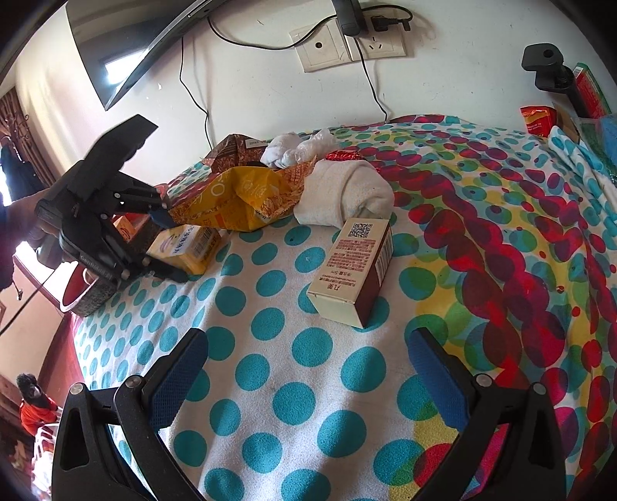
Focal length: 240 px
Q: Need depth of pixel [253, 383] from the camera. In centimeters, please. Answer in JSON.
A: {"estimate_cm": 12.4}
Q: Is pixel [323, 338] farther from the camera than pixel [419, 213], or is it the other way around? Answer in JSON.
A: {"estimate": "pixel [419, 213]"}
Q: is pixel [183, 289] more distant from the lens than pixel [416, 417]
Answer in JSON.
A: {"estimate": true}
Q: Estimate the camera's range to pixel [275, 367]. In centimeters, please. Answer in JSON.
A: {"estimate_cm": 12.8}
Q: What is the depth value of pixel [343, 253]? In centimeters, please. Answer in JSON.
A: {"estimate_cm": 13.0}
